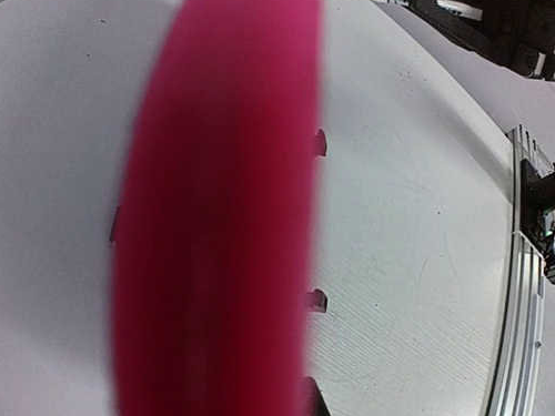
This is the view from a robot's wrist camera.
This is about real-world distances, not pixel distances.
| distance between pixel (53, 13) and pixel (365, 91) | 39.7cm |
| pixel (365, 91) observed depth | 48.6cm |
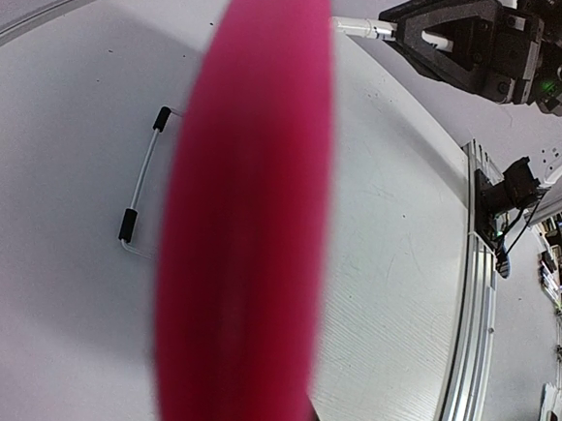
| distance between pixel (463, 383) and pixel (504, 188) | 39.7cm |
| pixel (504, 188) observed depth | 56.7cm |
